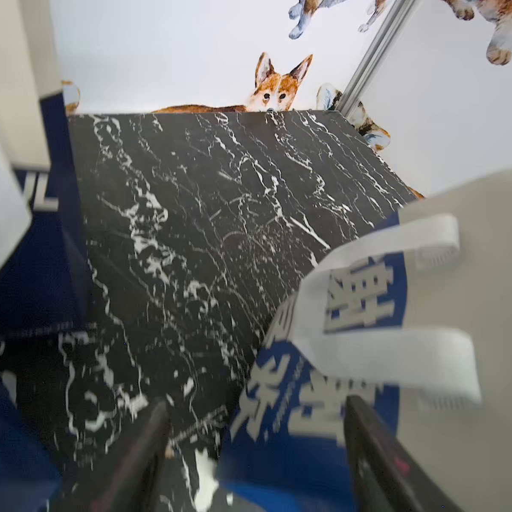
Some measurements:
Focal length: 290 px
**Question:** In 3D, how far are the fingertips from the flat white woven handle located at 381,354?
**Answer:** 89 millimetres

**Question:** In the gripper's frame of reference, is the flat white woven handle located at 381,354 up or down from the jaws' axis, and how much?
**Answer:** 29 millimetres down

